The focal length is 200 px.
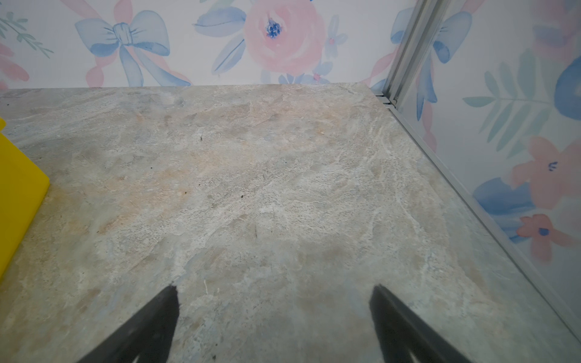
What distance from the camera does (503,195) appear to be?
251mm

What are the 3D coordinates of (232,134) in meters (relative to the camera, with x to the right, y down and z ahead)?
(-0.068, -0.062, 0.297)

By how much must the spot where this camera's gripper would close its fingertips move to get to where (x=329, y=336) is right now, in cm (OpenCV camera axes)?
(3.9, 5.7, 5.5)

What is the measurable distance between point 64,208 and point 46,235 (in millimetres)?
28

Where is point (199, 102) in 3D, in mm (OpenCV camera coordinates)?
(-136, -125, 352)

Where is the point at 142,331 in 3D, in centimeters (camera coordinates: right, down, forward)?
(-4.6, 4.8, 6.8)

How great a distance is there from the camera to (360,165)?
0.26 meters

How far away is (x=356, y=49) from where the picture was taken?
38.0cm

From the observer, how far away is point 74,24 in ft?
1.06

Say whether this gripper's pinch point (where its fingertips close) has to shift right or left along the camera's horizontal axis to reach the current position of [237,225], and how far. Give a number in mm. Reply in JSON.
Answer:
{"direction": "left", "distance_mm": 40}

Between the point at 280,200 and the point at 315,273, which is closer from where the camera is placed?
the point at 315,273

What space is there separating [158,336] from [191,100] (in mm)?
350

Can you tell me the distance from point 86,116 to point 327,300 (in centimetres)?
41.4

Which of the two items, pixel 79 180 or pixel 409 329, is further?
pixel 79 180

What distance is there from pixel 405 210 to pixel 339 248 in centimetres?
9.0

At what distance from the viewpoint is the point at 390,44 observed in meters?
0.38

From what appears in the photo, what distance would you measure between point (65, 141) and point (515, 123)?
567 millimetres

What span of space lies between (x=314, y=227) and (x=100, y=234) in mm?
205

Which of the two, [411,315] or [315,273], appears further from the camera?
[315,273]

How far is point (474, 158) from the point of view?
11.07 inches

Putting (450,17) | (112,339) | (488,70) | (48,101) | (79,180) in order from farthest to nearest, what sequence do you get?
(48,101), (450,17), (488,70), (79,180), (112,339)

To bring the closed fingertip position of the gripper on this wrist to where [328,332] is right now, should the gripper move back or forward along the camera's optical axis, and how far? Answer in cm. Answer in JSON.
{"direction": "forward", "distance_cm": 5.7}

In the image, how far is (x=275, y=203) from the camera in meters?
0.22

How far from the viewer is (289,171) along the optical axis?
0.829ft

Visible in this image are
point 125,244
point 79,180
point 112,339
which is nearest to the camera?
point 112,339

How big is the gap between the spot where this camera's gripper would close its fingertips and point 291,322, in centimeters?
7.9

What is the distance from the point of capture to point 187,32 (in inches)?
13.63
